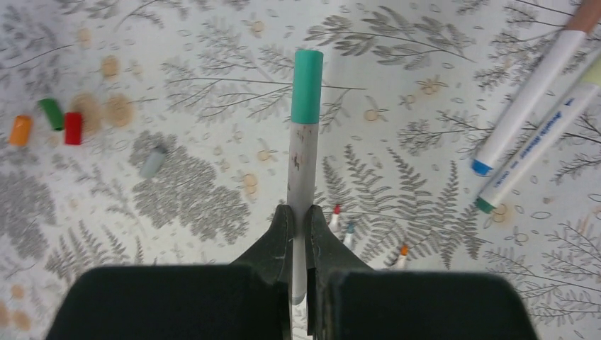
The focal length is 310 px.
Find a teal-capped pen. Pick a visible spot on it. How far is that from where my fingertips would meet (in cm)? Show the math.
Where the fingertips would meet: at (301, 211), depth ≈ 14.9 cm
Teal-capped pen: at (307, 58), depth ≈ 12.4 cm
Forward = object depth - fingertip depth = 12.4 - 14.9 = -2.5 cm
Right of the fingertips ≈ 0.3 cm
Down from the fingertips ≈ -6.5 cm
Total distance = √(forward² + right² + down²) = √((-2.5)² + 0.3² + (-6.5)²) = 7.0 cm
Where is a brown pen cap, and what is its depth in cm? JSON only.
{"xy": [582, 21], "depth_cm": 16.8}
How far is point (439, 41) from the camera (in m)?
0.20
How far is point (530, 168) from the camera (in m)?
0.19
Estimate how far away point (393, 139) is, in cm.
21.5
